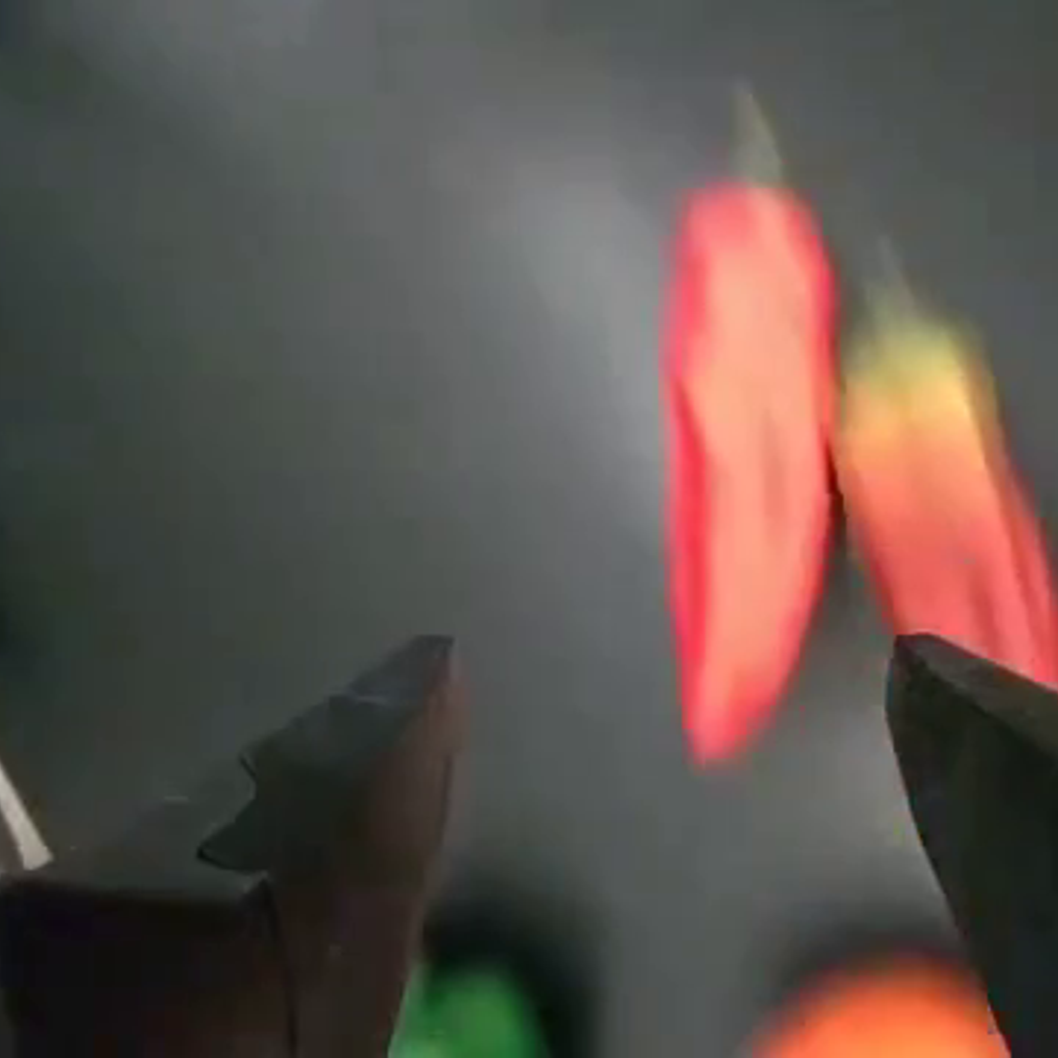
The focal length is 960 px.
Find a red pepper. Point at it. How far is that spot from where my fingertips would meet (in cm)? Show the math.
Where the fingertips would meet: at (700, 683), depth ≈ 10.9 cm
Red pepper: at (750, 283), depth ≈ 21.1 cm
Ahead = object depth - fingertip depth = 21.1 - 10.9 = 10.2 cm
Right of the fingertips ≈ 2.1 cm
Down from the fingertips ≈ -7.1 cm
Straight-line distance = √(ahead² + right² + down²) = √(10.2² + 2.1² + (-7.1)²) = 12.6 cm
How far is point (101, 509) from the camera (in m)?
0.321
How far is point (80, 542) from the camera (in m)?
0.324
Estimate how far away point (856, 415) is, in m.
0.206
